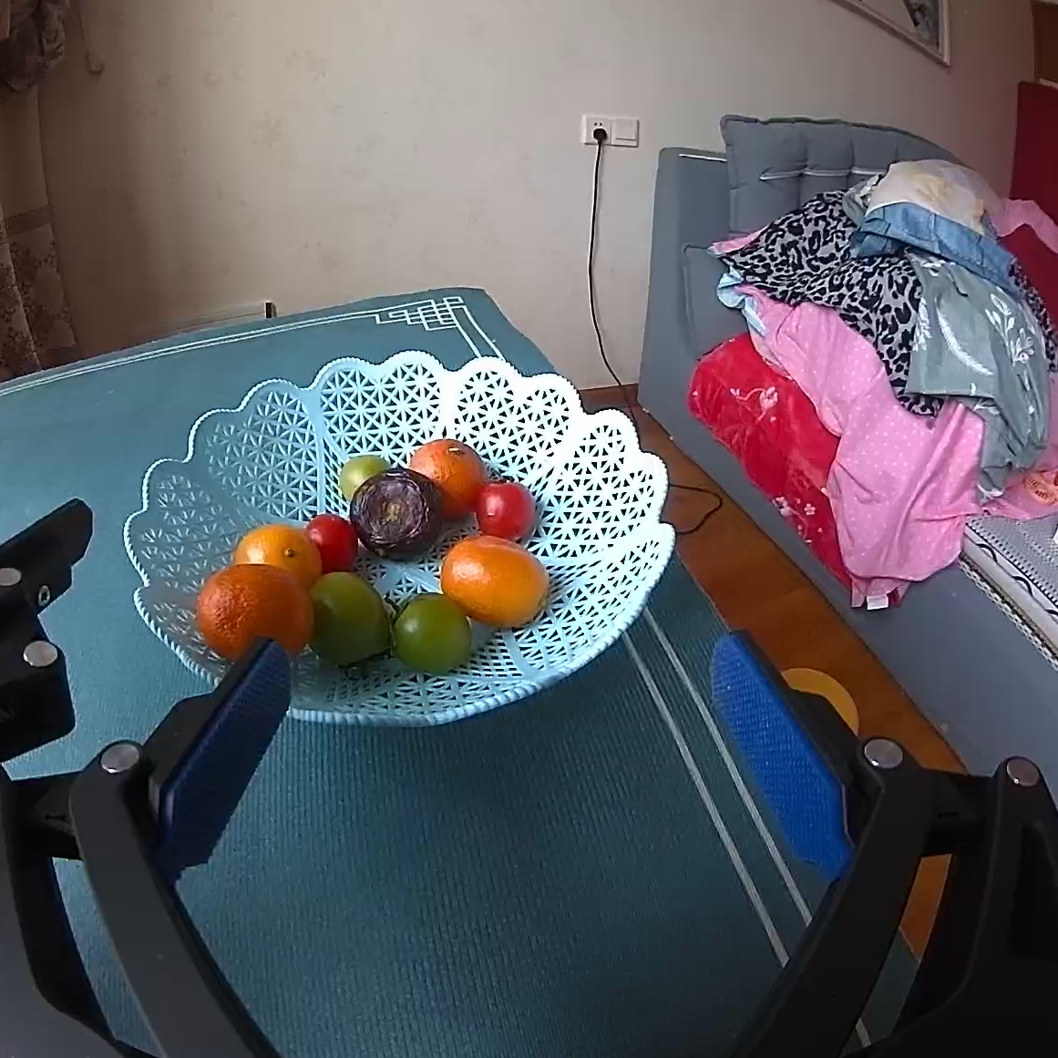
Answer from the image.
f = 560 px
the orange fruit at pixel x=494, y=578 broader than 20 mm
Yes.
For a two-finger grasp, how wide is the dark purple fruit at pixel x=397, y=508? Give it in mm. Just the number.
41
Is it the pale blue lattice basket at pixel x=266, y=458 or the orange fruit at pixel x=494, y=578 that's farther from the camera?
pale blue lattice basket
